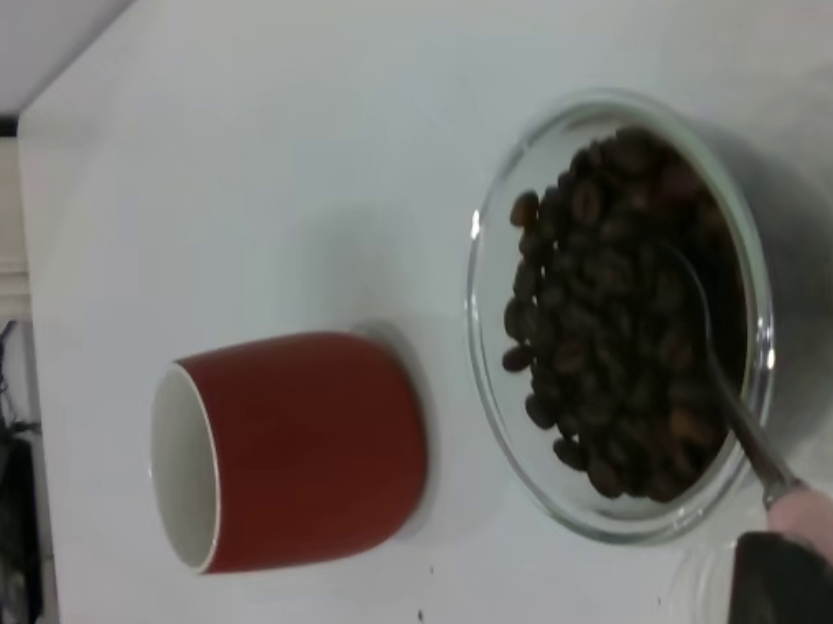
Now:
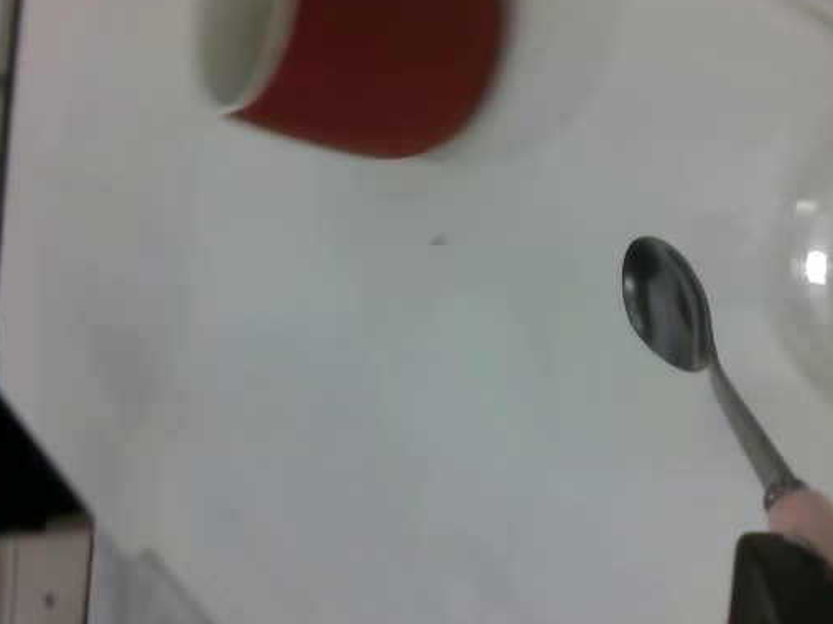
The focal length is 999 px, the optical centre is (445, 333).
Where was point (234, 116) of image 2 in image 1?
[206, 572]
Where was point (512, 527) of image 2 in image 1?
out of view
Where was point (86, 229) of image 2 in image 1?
[126, 594]
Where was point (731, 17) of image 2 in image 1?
hidden
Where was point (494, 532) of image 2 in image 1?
out of view
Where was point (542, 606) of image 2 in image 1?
out of view
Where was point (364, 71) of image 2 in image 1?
[312, 503]
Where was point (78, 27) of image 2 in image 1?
[87, 405]
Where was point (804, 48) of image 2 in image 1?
hidden
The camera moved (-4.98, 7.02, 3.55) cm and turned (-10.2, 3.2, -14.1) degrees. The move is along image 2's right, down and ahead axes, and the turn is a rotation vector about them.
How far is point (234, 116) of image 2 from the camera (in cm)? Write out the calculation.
Match in image 1: (206, 572)
Lens distortion: small
Corrected for the turn = (206, 572) rotated by (10.2, -3.2, 14.1) degrees = (123, 323)
Shift in y = 323 − 116 = 207 px
Pixels from centre = 323 − 333 = -10 px
Depth = (focal length × move down − pixels from centre × move ahead) / shift = (999 × 7.02 − (-10) × 3.55) / 207 = (7012.98 − (-35.5)) / 207 = 7048.48 / 207 = 34.1 cm
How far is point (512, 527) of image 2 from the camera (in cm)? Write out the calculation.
Match in image 1: out of view, so can't triangulate
Estimated depth ≈ 35.6 cm
